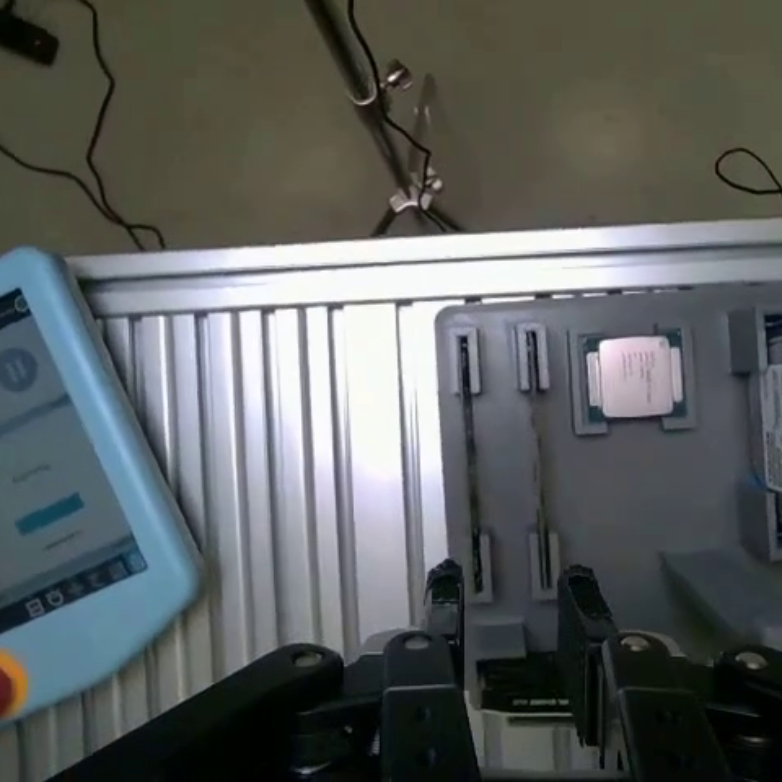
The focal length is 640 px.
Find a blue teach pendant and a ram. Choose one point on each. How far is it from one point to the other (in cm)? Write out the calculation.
Blue teach pendant: pixel (35, 491), depth ≈ 34.1 cm
Ram: pixel (538, 473), depth ≈ 34.7 cm
Offset in the image plane ≈ 27.0 cm
Depth offset = 34.7 - 34.1 = 0.6 cm
Distance = √(offset in the image plane² + depth offset²) = √(27.0² + 0.6²) = 27.0 cm
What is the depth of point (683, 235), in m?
0.357
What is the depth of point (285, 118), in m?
1.235
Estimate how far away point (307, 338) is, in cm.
37.3
